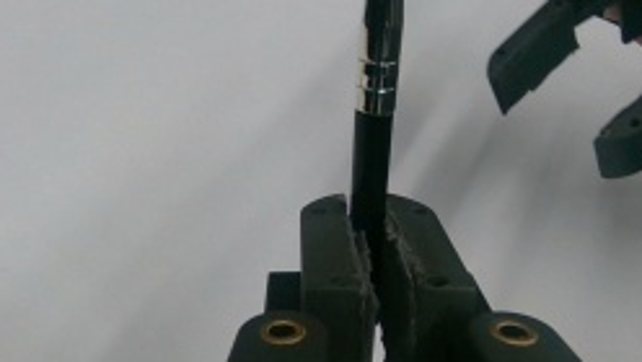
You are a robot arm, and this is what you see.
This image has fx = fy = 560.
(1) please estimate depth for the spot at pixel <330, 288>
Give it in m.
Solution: 0.078 metres
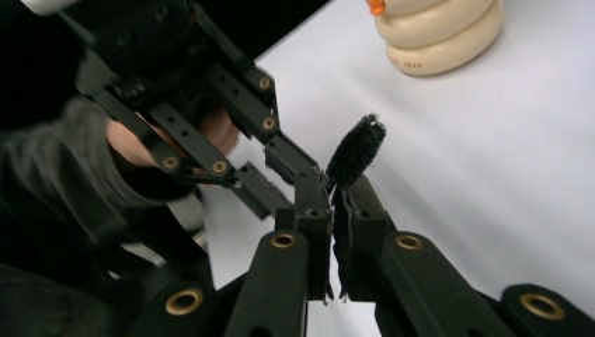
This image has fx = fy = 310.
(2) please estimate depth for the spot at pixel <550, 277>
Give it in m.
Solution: 0.156 metres
